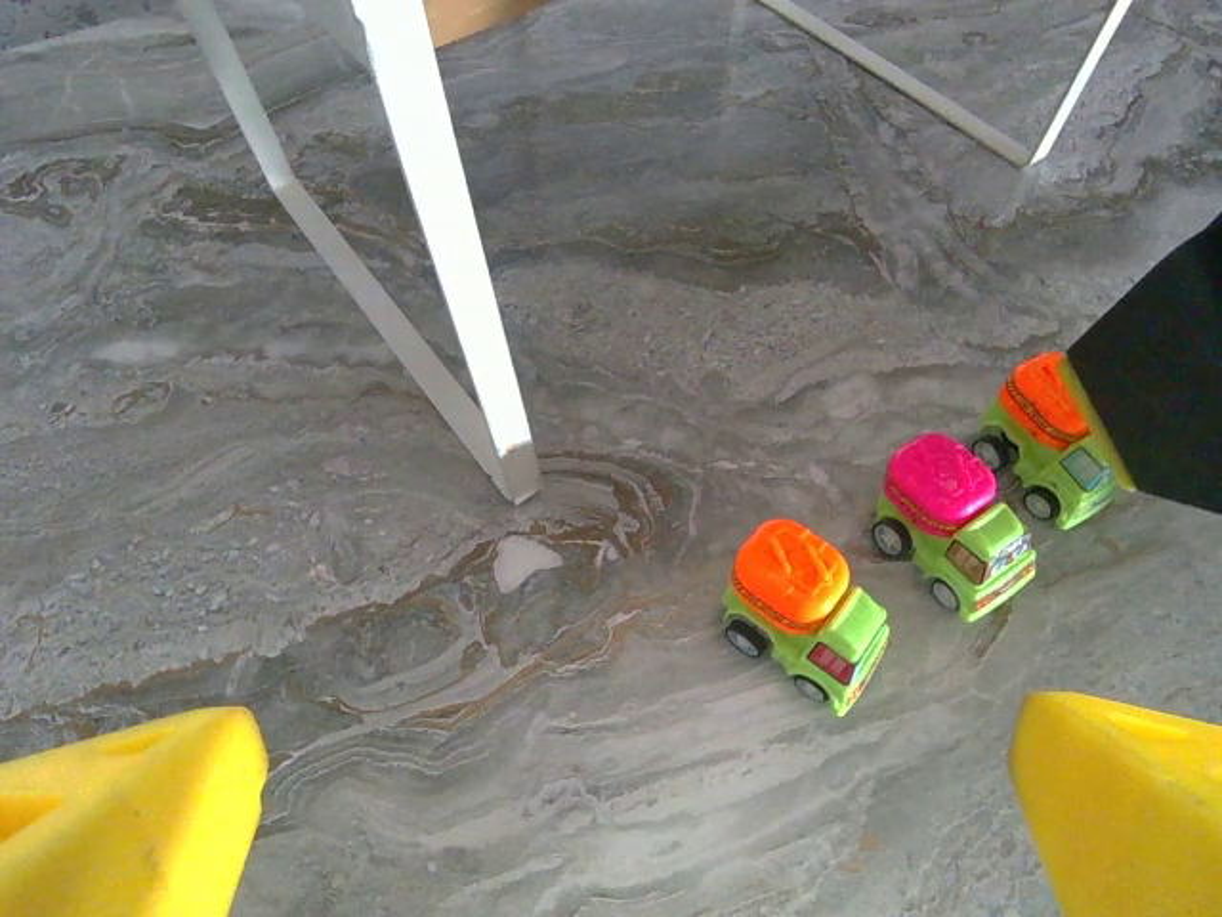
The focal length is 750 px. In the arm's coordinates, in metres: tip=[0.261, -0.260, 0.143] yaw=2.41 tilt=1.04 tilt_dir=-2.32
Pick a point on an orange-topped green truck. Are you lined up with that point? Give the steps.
Orange-topped green truck: at (1033, 430)
Going straight down, the gripper lands at: (622, 859)
Gap right in the picture: about 0.132 m
Gap up in the picture: about 0.118 m
Picture right, in the arm's axes = (cos(yaw), sin(yaw)) = (cos(2.41), sin(2.41)) = (-0.744, 0.668)
Picture up, in the arm's axes = (-sin(yaw), cos(yaw)) = (-0.668, -0.744)
Move = gap right * picture right + gap up * picture up = 0.132 * (-0.744, 0.668) + 0.118 * (-0.668, -0.744) = (-0.177, 0.000) m
New position = tip + move = (0.261, -0.260) + (-0.177, 0.000) = (0.084, -0.260) m
Distance to move = sqrt((-0.177)^2 + 0.000^2) = 0.177 m
Lined up (within 0.02 m)? 0.177 >= 0.02, so no
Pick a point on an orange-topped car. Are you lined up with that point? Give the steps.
Orange-topped car: at (791, 600)
Going straight down, the gripper lands at: (622, 859)
Gap right in the picture: about 0.044 m
Gap up in the picture: about 0.057 m
Picture right, in the arm's axes = (cos(yaw), sin(yaw)) = (cos(2.41), sin(2.41)) = (-0.744, 0.668)
Picture up, in the arm's axes = (-sin(yaw), cos(yaw)) = (-0.668, -0.744)
Move = gap right * picture right + gap up * picture up = 0.044 * (-0.744, 0.668) + 0.057 * (-0.668, -0.744) = (-0.071, -0.013) m
New position = tip + move = (0.261, -0.260) + (-0.071, -0.013) = (0.190, -0.273) m
Distance to move = sqrt((-0.071)^2 + (-0.013)^2) = 0.072 m
Lined up (within 0.02 m)? 0.072 >= 0.02, so no
